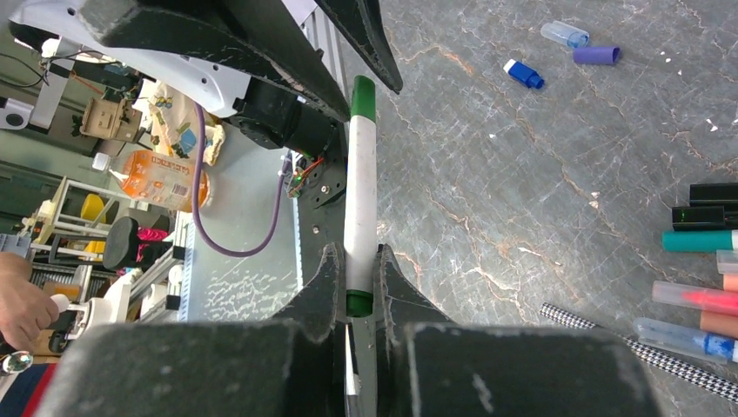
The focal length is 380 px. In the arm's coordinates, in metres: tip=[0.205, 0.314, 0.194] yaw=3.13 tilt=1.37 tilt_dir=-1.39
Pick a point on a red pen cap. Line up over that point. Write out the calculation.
Red pen cap: pixel (703, 299)
Spot straight below the gripper: (535, 306)
Offset right in the picture ≈ 0.095 m
Offset up in the picture ≈ -0.008 m
Picture right, in the arm's axes = (cos(yaw), sin(yaw)) = (cos(3.13), sin(3.13)) = (-1.000, 0.012)
Picture up, in the arm's axes = (-sin(yaw), cos(yaw)) = (-0.012, -1.000)
Move = offset right * picture right + offset up * picture up = 0.095 * (-1.000, 0.012) + (-0.008) * (-0.012, -1.000) = (-0.095, 0.009) m
Target = tip + move = (0.205, 0.314) + (-0.095, 0.009) = (0.110, 0.323) m
Distance to move = sqrt((-0.095)^2 + 0.009^2) = 0.095 m
Already lined up (within 0.02 m)? 0.095 >= 0.02, so no
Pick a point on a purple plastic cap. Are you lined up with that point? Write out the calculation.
Purple plastic cap: pixel (600, 56)
Spot straight below the gripper: (535, 306)
Offset right in the picture ≈ 0.085 m
Offset up in the picture ≈ 0.177 m
Picture right, in the arm's axes = (cos(yaw), sin(yaw)) = (cos(3.13), sin(3.13)) = (-1.000, 0.012)
Picture up, in the arm's axes = (-sin(yaw), cos(yaw)) = (-0.012, -1.000)
Move = offset right * picture right + offset up * picture up = 0.085 * (-1.000, 0.012) + 0.177 * (-0.012, -1.000) = (-0.087, -0.176) m
Target = tip + move = (0.205, 0.314) + (-0.087, -0.176) = (0.118, 0.138) m
Distance to move = sqrt((-0.087)^2 + (-0.176)^2) = 0.196 m
Lined up (within 0.02 m)? 0.196 >= 0.02, so no
